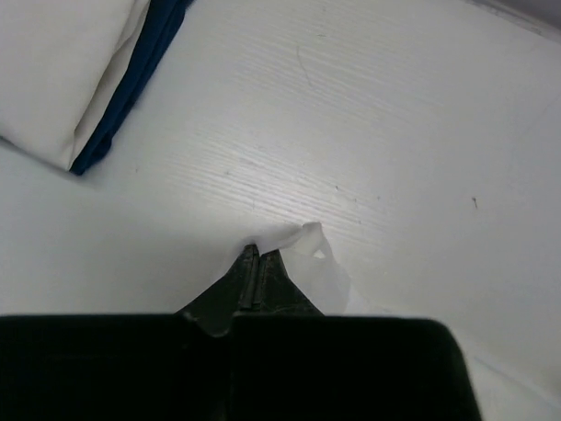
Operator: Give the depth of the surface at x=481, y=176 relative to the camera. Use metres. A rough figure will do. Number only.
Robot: 0.32
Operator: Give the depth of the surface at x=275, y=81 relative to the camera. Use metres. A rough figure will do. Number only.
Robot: 0.30
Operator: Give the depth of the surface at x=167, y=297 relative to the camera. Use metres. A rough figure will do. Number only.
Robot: 0.28
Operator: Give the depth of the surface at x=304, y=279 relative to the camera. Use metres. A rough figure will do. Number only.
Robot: 0.29
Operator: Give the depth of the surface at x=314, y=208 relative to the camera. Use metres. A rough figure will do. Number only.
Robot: 0.30
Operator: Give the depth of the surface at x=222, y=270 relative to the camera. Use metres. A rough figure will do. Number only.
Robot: 0.29
